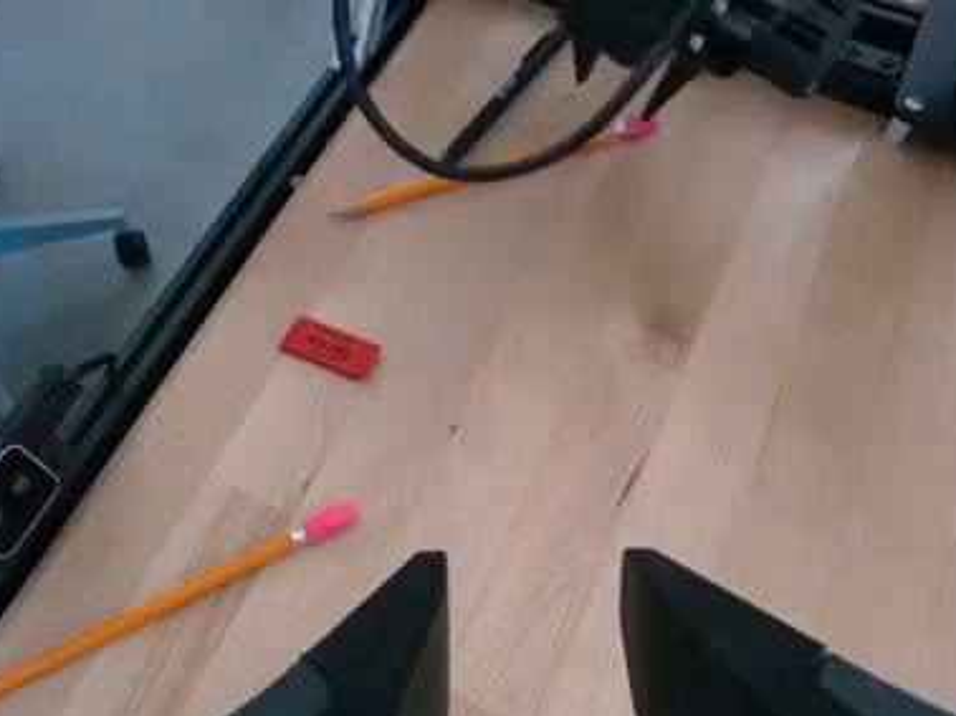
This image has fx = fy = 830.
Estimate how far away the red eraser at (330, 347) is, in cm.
43.8
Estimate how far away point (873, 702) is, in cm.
6.8
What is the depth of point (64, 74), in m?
1.648
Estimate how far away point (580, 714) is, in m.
0.349
